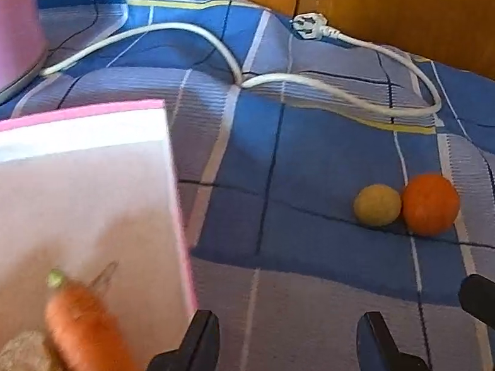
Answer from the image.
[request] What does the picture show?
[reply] It shows a gripper over a checked cloth with two round items, a white power cable, and a carrot on or behind a pink-edged surface.
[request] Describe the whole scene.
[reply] A blue and grey checked cloth covers a surface, with a small yellowish-brown round item and an orange one sitting side by side on the right. On the left is a pale, pink-edged board or tray with a carrot and a brownish item at the bottom. A white cable with a plug runs across the back, and dark gripper fingers show at the bottom edge.
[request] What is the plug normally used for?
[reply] It connects an electrical device to a power outlet.
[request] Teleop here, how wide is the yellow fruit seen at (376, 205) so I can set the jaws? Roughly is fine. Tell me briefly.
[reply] Around 0.03 m, I'd say.
